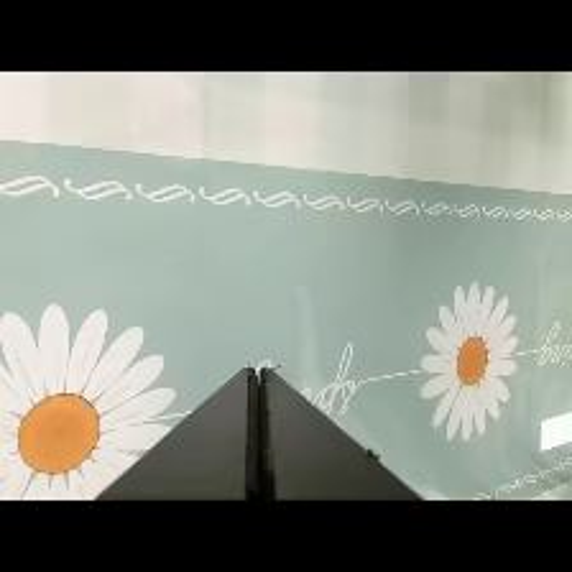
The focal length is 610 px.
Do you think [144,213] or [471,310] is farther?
[471,310]

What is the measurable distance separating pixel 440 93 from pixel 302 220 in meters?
0.150

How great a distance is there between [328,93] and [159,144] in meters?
0.116

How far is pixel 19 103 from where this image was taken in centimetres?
26.3

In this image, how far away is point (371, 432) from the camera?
16.19 inches

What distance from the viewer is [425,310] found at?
16.96 inches

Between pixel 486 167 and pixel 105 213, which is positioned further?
pixel 486 167

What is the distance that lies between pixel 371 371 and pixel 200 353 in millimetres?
132

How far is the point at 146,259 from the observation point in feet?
0.997

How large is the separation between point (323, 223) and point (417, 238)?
0.086m

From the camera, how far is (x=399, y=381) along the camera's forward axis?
42.3 cm

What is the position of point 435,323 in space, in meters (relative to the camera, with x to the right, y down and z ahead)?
(0.121, 0.019, 0.439)

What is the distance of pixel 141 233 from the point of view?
0.301m

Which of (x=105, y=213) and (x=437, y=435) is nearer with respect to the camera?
(x=105, y=213)

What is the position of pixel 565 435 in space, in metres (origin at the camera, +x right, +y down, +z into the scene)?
(0.274, 0.128, 0.561)

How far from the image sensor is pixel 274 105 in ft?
1.118

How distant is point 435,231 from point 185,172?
0.199 meters

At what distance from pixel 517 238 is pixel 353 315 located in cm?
18.3

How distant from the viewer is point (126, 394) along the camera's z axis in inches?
11.97

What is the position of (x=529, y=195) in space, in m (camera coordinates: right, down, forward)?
(0.212, -0.081, 0.493)

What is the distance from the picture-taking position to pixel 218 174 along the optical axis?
1.062ft
